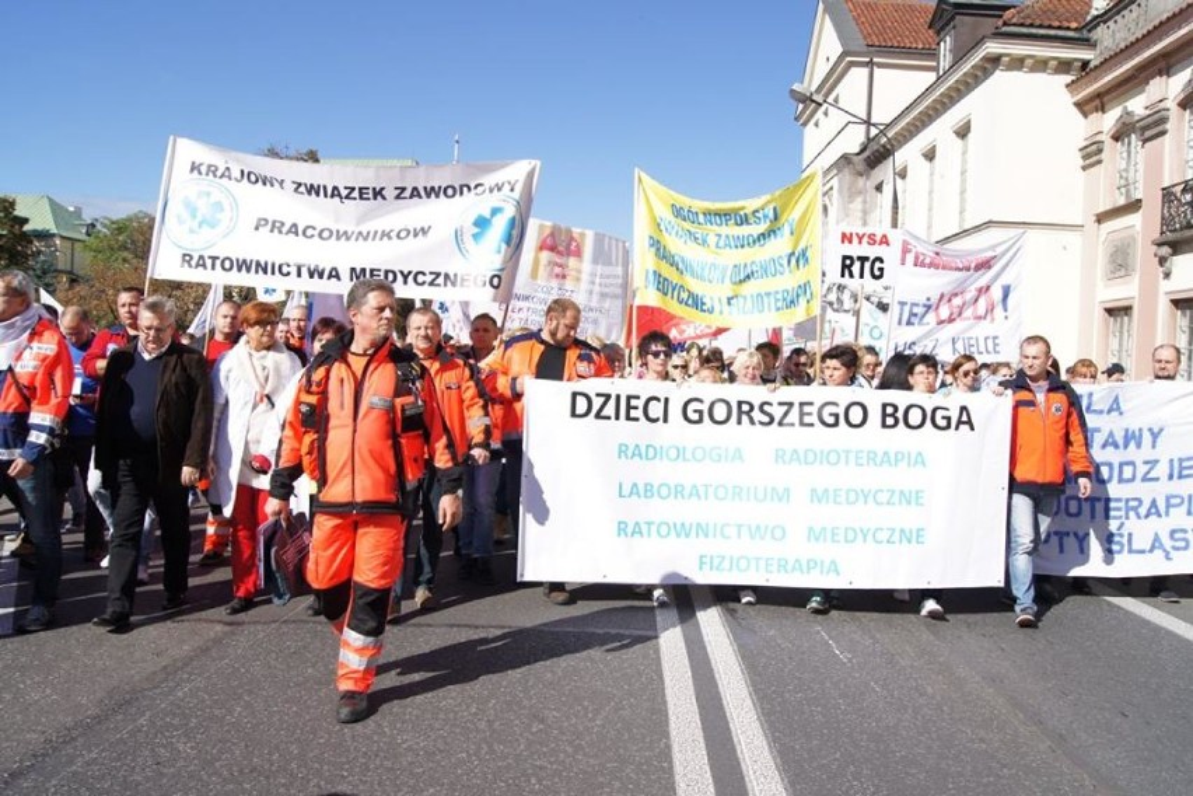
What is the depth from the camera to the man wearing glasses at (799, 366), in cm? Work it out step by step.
Edge pixels: (798, 346), (798, 385)
True size across the view: about 35.7 cm
Size in pixels = 385 - 346 = 39 px
Focal length: about 980 px
Distance from the camera = focal length * true size / size in pixels = 980 * 35.7 / 39 = 897.1 cm
